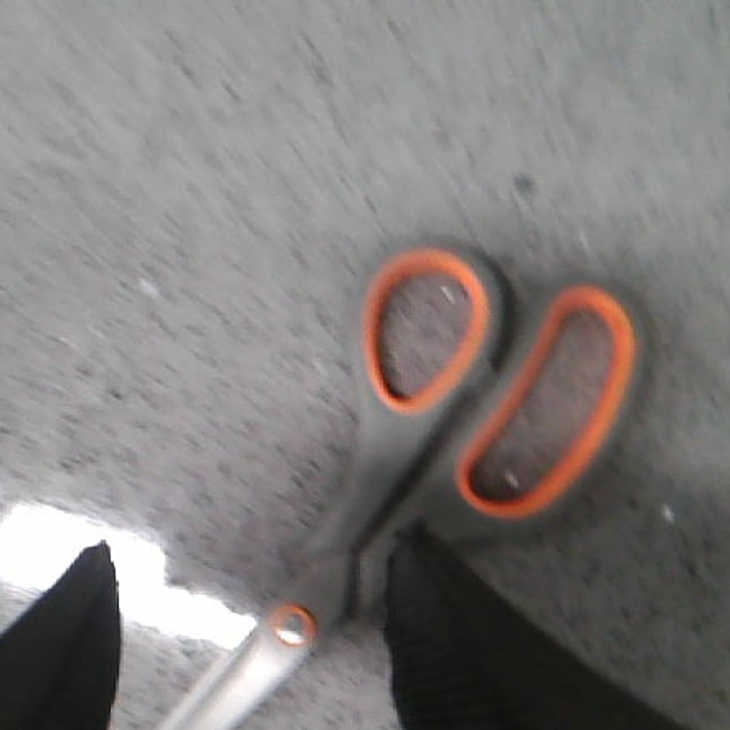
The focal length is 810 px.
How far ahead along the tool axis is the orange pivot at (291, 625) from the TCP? 7.4 centimetres.
